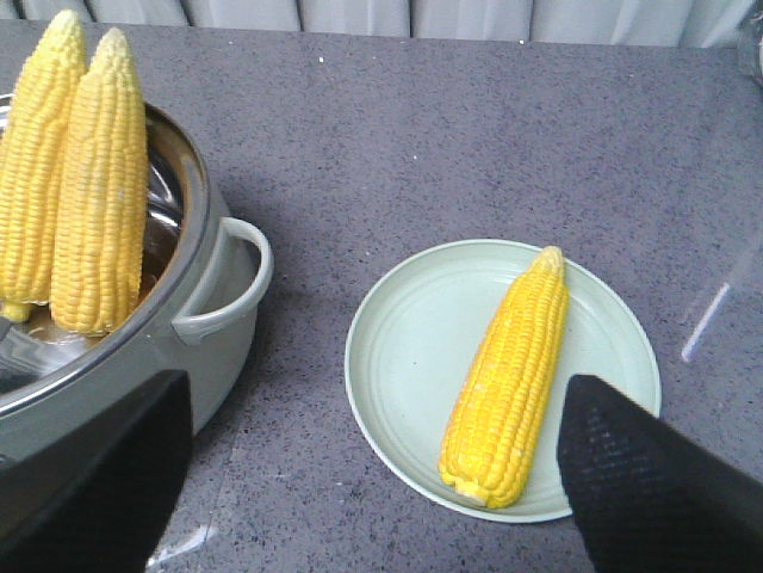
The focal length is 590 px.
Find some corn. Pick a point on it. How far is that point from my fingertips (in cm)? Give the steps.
Where the fingertips would meet: at (387, 414), depth ≈ 12.0 cm
Corn: at (494, 426), depth ≈ 33.1 cm
Forward = object depth - fingertip depth = 33.1 - 12.0 = 21.1 cm
Right of the fingertips ≈ 5.9 cm
Down from the fingertips ≈ 5.9 cm
Total distance = sqrt(forward^2 + right^2 + down^2) = sqrt(21.1^2 + 5.9^2 + 5.9^2) = 22.7 cm
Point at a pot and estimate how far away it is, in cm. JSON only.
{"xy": [192, 322], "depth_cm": 29.2}
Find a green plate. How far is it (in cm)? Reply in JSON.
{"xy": [420, 325], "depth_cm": 41.7}
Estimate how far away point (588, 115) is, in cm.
56.5
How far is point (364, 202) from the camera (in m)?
0.506
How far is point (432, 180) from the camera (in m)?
0.518
